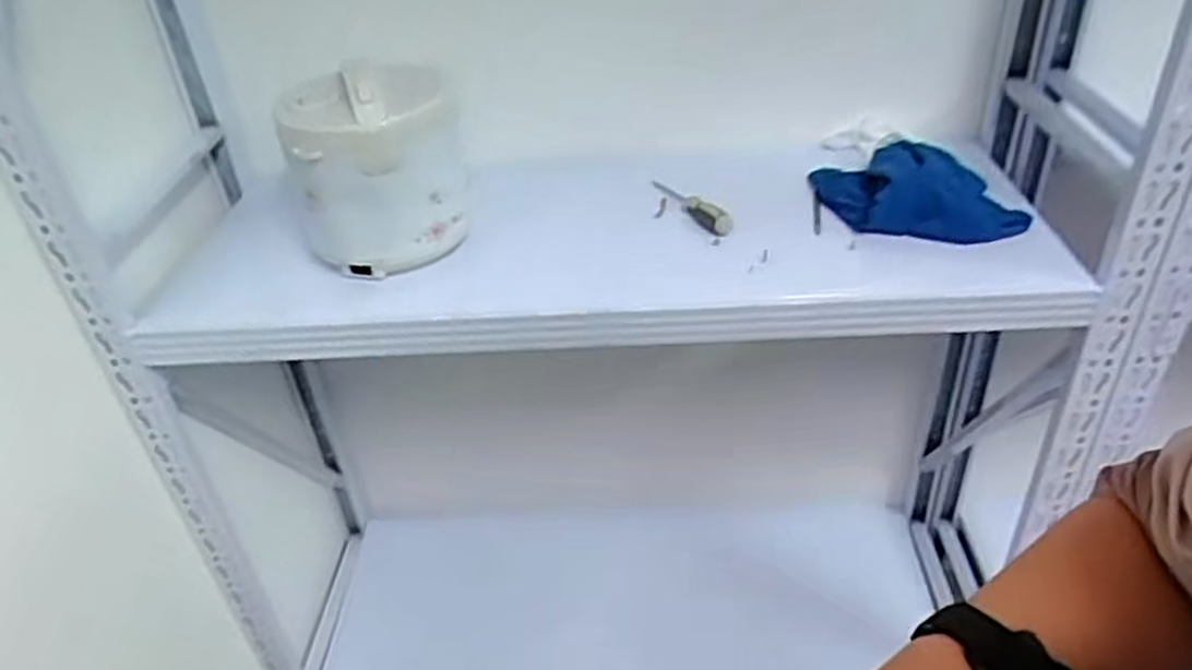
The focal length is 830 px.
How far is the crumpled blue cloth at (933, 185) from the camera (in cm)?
103.0
